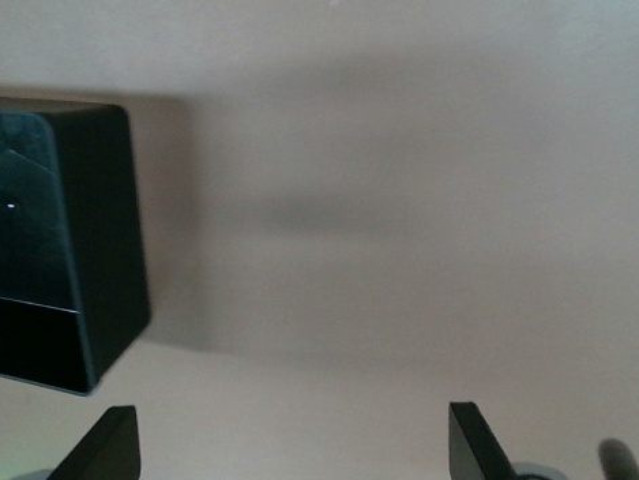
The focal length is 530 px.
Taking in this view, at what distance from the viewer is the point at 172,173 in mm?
477

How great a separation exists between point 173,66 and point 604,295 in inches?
15.36

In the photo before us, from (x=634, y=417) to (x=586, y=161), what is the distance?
0.221 m

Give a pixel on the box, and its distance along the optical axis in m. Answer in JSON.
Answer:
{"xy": [109, 233], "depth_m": 0.447}

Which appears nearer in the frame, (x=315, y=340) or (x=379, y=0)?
(x=379, y=0)

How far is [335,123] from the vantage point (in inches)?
16.26

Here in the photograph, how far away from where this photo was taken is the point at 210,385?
55.9 centimetres

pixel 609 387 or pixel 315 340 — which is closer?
pixel 609 387

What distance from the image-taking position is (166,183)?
0.482m

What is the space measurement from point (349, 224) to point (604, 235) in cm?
19.4

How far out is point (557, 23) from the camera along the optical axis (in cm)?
34.1

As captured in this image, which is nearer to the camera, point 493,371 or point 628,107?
point 628,107

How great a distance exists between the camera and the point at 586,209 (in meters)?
0.380

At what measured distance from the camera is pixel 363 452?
0.530 meters

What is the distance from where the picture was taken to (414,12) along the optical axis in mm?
365

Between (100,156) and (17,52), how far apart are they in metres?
0.149

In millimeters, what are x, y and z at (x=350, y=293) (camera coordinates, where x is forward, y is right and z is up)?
(467, 28, -47)

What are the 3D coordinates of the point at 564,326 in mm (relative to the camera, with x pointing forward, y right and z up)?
(418, 196, -69)
